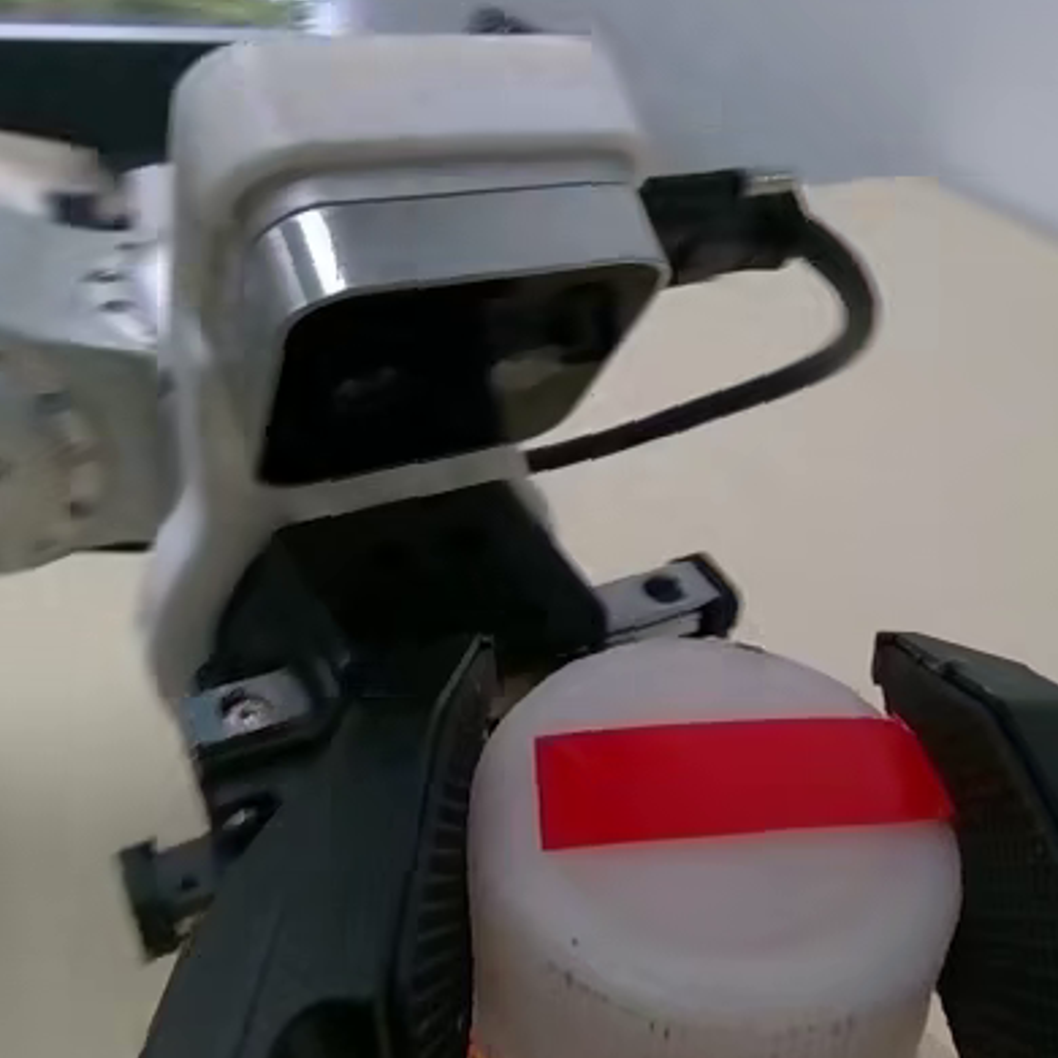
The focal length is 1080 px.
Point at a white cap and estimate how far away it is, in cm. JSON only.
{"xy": [703, 1007], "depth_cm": 7.0}
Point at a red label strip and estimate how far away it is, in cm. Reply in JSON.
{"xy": [828, 771], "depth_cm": 8.1}
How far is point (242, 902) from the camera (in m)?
0.06
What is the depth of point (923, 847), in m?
0.08
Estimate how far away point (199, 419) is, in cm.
13.7
